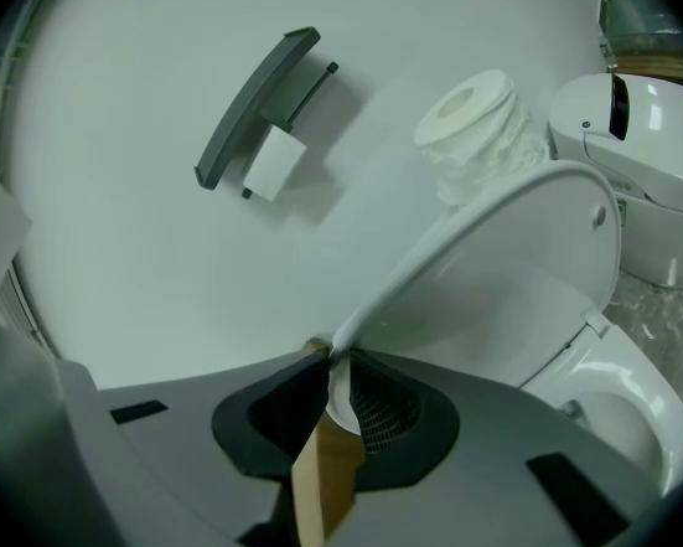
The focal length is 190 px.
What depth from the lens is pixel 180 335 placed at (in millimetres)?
456

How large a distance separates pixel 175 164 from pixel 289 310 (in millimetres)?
414

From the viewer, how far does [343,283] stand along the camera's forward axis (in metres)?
0.446

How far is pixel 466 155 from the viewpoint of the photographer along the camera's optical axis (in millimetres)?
103

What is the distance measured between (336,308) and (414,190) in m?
0.335

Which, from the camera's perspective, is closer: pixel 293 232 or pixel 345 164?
pixel 345 164

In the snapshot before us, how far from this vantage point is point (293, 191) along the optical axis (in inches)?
12.89

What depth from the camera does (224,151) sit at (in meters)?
0.202

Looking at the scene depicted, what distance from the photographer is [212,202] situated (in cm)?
30.9

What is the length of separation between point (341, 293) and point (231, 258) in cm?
26.8

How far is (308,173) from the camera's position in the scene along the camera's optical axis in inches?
12.38

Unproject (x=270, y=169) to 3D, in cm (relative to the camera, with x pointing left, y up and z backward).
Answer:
(10.5, 15.4, -24.3)

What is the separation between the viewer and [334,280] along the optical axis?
1.438 feet

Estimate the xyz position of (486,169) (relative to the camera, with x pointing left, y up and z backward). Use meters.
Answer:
(-0.108, 0.075, -0.105)

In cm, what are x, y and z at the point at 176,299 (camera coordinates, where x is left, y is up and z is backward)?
(43.2, -7.5, -39.8)

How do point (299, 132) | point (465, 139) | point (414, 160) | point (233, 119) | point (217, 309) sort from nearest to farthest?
1. point (465, 139)
2. point (233, 119)
3. point (299, 132)
4. point (414, 160)
5. point (217, 309)

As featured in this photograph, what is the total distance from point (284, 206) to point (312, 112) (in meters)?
0.183

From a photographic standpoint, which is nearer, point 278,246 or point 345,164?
point 345,164

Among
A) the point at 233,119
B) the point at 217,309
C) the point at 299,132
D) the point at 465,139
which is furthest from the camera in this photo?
the point at 217,309

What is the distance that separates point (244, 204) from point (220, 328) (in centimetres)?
35.3

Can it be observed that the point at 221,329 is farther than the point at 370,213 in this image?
Yes

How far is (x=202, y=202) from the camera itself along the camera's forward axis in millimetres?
305

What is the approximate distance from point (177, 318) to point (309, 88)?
630mm
